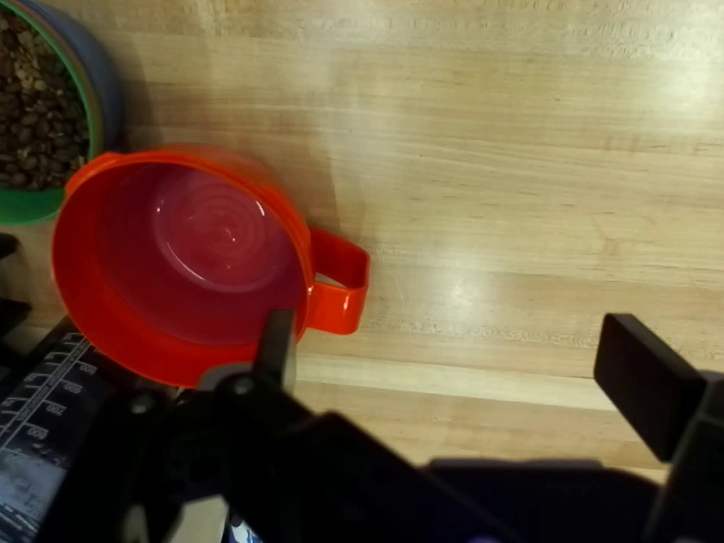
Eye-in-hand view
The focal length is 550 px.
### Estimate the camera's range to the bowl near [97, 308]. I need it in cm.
30.5 cm, roughly.

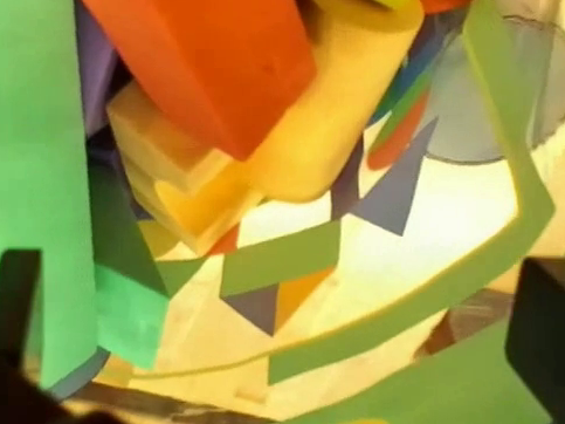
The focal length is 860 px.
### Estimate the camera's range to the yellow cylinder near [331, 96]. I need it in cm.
28.7 cm, roughly.

